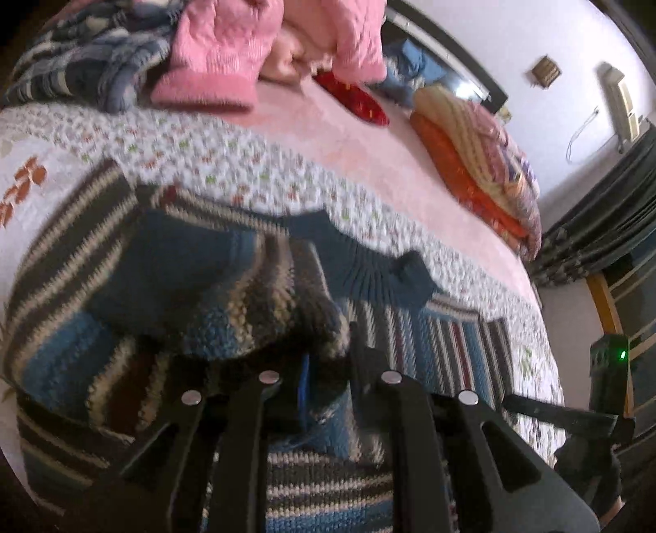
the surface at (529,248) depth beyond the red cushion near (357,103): 0.173 m
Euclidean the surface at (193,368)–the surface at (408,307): 0.212 m
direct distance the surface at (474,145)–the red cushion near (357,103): 0.340 m
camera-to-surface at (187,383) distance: 0.110 m
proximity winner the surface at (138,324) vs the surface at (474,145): the surface at (138,324)
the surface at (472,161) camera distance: 0.564 m
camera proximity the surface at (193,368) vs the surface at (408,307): the surface at (193,368)
